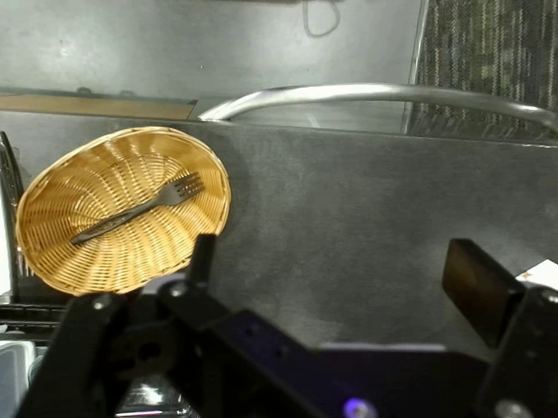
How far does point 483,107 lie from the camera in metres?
0.61

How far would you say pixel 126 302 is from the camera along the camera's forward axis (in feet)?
0.37

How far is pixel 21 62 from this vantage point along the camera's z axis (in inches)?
47.18

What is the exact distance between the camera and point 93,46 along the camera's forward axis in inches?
47.39

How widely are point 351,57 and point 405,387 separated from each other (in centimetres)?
131.0

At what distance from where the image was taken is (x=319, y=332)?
1.822 feet

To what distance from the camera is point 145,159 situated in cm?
45.7

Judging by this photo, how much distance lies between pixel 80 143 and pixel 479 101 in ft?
1.73

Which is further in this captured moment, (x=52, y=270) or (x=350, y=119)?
(x=350, y=119)

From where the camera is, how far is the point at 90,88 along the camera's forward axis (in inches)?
48.71

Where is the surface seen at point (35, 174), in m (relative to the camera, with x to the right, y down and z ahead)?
(-0.267, -0.038, 0.453)

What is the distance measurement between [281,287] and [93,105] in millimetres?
994

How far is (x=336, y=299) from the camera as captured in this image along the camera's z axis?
21.48 inches

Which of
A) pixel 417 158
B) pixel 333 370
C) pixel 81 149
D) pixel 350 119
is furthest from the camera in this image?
pixel 350 119

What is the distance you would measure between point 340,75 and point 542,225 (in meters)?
0.87

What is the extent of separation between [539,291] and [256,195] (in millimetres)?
387

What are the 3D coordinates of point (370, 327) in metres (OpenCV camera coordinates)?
(0.119, 0.155, 0.563)

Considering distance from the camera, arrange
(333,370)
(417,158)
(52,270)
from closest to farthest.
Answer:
(333,370), (52,270), (417,158)

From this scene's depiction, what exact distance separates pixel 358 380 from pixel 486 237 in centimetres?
52.5

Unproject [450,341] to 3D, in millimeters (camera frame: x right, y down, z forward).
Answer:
(228, 178, 581)

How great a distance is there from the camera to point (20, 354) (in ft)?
1.42

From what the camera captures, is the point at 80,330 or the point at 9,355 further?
the point at 9,355

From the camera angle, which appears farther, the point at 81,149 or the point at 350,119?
the point at 350,119
